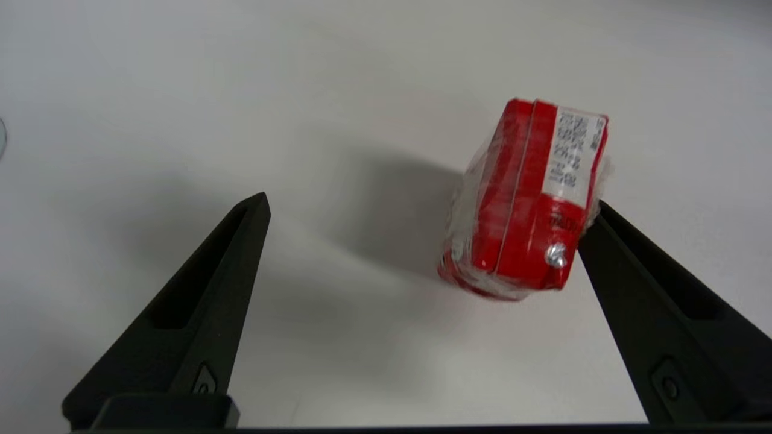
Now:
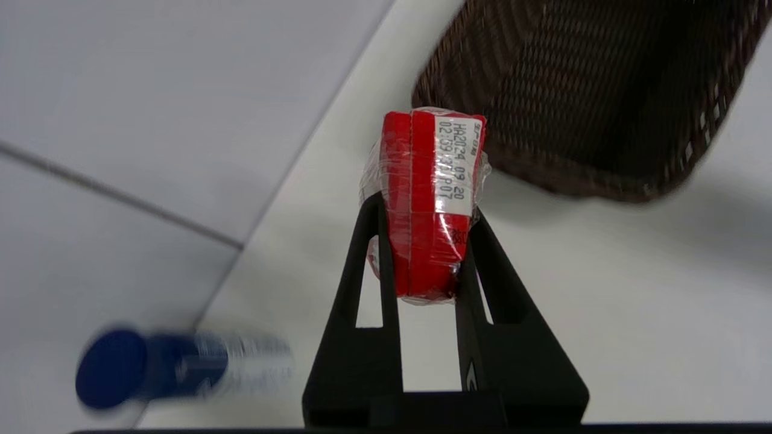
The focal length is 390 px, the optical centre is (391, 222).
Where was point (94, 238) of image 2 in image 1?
out of view
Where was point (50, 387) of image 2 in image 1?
out of view
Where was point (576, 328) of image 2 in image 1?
[472, 71]
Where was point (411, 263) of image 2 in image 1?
on the gripper
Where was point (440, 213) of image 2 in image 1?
moved
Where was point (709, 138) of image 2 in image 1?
out of view
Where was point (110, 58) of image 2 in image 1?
out of view
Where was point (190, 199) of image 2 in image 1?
out of view
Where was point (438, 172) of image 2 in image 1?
moved
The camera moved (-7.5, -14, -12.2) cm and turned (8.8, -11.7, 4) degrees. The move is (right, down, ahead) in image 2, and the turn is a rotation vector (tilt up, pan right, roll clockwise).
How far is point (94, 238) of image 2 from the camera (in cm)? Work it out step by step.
Same point in image 1: out of view, so can't triangulate
Estimated depth: about 32.5 cm
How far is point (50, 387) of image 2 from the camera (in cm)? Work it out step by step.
Same point in image 1: out of view, so can't triangulate
Estimated depth: about 34.1 cm
